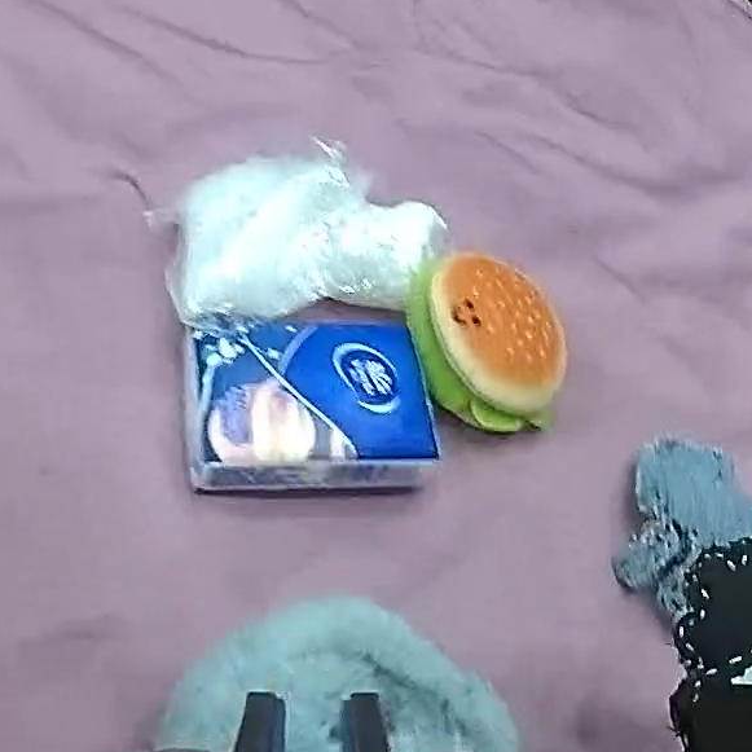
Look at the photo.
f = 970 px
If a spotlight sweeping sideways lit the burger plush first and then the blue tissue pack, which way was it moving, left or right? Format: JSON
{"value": "left"}
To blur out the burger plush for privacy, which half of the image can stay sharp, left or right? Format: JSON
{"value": "left"}
